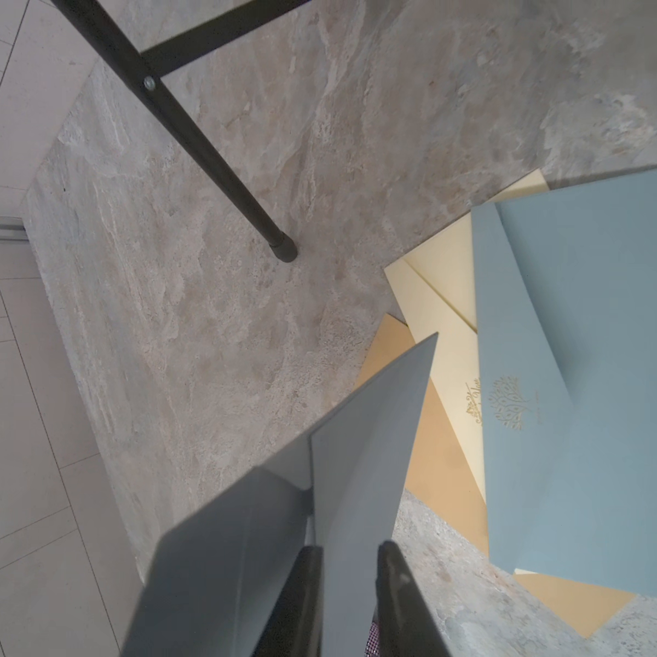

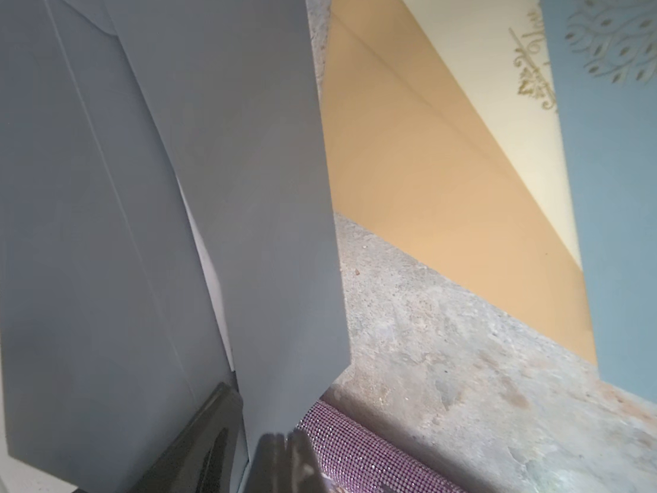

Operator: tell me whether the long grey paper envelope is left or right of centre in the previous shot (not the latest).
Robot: Right
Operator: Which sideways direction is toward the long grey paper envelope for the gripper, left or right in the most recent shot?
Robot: Left
